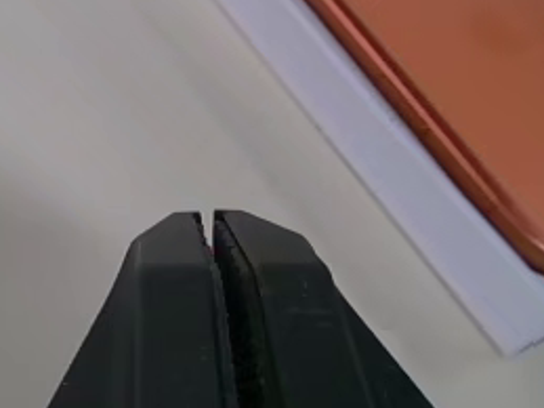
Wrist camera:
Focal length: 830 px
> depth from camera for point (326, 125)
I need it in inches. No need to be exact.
8 inches
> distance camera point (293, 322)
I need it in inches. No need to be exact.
3 inches
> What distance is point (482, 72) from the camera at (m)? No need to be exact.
0.20 metres
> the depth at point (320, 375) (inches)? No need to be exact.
3 inches
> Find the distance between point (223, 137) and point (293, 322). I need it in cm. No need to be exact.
14 centimetres
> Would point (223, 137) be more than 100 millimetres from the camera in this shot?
yes
